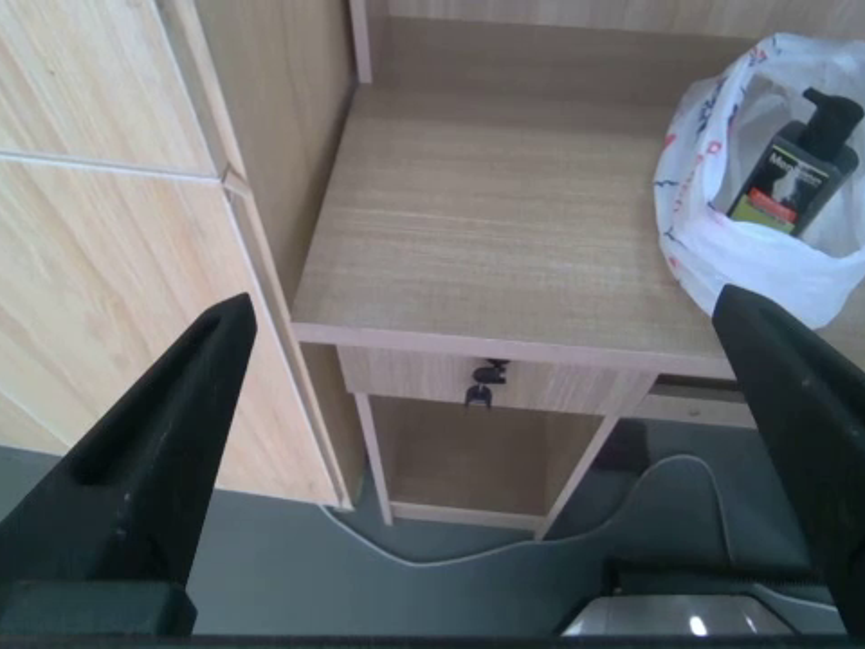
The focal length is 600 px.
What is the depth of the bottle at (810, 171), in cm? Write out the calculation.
Physical size ≈ 5.8 cm
Edge pixels: (770, 144), (835, 189)
Size in the image = √((835 − 770)² + (189 − 144)²) = 79 px
Depth = focal length × physical size ÷ size in the image = 600 × 5.8 ÷ 79 = 44.1 cm
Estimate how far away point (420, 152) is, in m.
0.574
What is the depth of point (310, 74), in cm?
51.9
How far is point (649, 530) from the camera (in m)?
1.040
